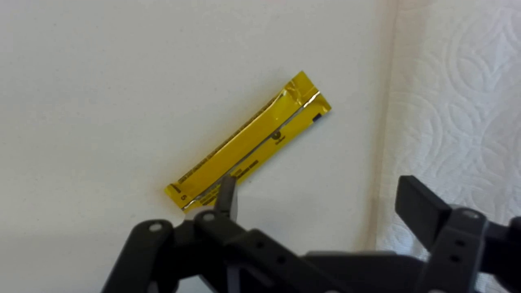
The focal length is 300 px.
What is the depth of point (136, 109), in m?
0.169
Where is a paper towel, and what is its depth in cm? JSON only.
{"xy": [453, 138], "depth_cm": 18.5}
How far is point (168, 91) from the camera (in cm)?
16.9
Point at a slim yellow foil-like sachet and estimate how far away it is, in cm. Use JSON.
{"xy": [299, 105], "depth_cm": 17.4}
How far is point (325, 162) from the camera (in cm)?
18.7
